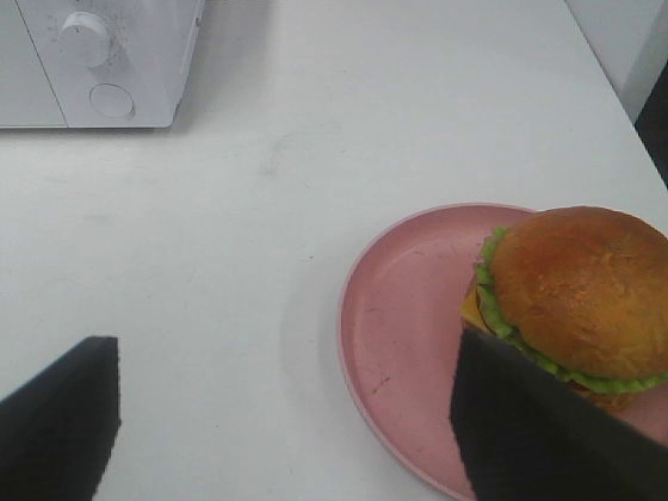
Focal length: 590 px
The horizontal offset in the image from the tool tip to the burger at (580, 289) is 15.5 cm right.
The approach-axis offset between the TCP and the burger at (580, 289) is 17.2 cm.
